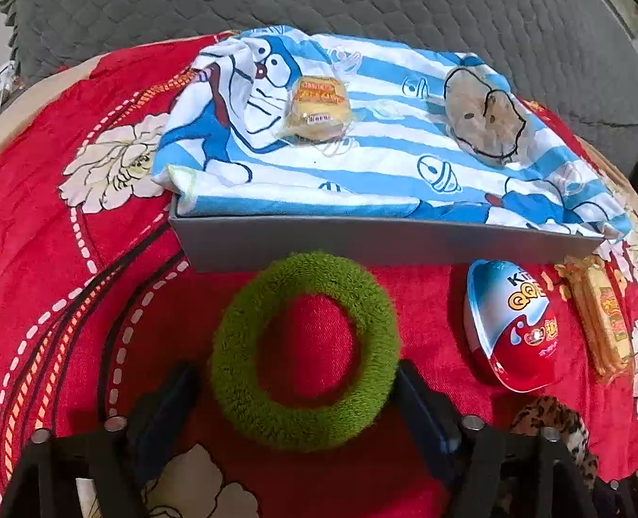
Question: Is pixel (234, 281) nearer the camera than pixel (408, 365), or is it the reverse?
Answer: pixel (408, 365)

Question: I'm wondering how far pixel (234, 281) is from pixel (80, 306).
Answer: about 7.2 cm

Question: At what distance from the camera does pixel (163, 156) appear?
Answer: about 10.5 cm

